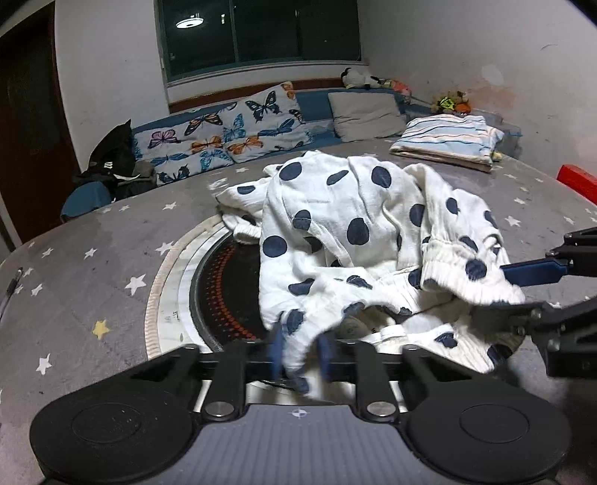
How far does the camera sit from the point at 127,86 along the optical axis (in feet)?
4.432

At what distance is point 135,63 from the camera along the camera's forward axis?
1.285 metres

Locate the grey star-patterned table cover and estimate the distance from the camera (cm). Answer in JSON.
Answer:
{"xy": [93, 269], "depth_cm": 24.8}

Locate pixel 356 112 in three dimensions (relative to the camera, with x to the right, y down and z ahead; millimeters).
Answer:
(418, -1121, 1842)

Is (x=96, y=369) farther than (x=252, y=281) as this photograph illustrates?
No

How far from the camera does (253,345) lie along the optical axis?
0.327 feet

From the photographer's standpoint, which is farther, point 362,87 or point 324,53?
point 324,53

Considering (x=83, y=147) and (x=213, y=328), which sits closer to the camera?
(x=213, y=328)

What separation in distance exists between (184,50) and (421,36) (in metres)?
2.103

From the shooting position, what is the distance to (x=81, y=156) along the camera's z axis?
1451 millimetres

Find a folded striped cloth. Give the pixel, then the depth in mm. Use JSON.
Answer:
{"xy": [448, 138], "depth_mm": 429}

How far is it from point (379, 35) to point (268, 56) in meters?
1.158

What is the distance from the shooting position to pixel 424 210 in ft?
0.654

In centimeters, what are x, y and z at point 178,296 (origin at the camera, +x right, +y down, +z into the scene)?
(-9.9, 2.8, 20.9)

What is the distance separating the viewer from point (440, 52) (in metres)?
1.561

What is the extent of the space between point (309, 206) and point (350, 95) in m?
2.045

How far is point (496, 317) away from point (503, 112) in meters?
2.085

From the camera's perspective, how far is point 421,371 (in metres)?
0.071

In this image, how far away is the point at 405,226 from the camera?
7.99 inches
